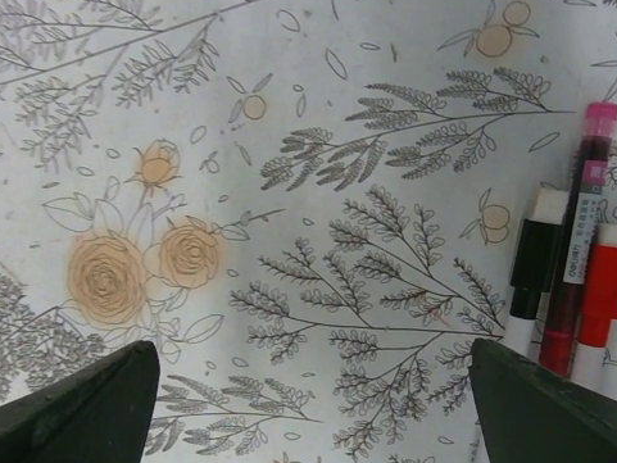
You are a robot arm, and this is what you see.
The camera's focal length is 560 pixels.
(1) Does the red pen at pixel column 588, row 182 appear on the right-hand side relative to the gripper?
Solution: Yes
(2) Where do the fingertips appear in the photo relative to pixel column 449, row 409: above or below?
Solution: Above
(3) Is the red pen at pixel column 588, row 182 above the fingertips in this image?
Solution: Yes
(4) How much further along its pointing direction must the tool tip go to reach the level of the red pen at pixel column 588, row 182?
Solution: 5.9 cm
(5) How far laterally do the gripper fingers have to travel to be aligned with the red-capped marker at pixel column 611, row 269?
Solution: Right 9.6 cm
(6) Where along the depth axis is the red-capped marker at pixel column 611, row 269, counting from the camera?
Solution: 17.7 cm
